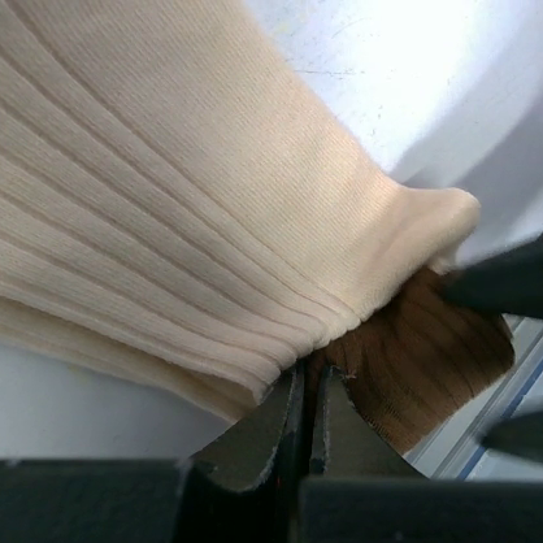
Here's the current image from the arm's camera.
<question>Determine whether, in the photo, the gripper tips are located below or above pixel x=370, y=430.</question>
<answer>Above</answer>
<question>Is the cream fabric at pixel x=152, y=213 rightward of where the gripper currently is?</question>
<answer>No</answer>
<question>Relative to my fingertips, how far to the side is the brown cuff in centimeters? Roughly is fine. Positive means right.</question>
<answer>3</answer>
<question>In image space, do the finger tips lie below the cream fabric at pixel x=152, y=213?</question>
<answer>Yes</answer>
